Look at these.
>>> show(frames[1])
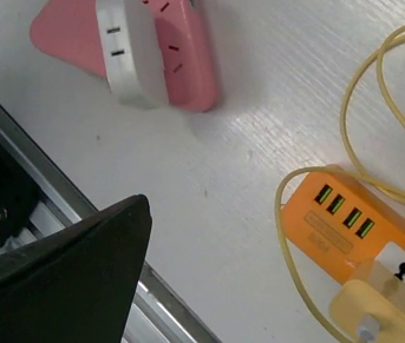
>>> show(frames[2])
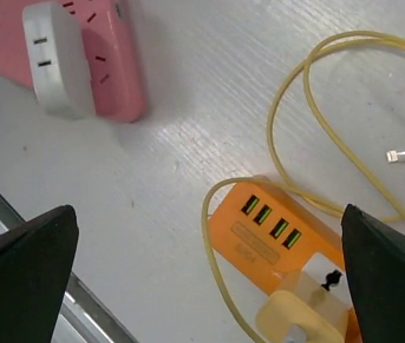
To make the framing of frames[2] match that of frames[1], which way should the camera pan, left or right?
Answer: left
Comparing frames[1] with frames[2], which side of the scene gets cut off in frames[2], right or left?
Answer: left
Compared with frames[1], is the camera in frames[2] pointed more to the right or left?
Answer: right
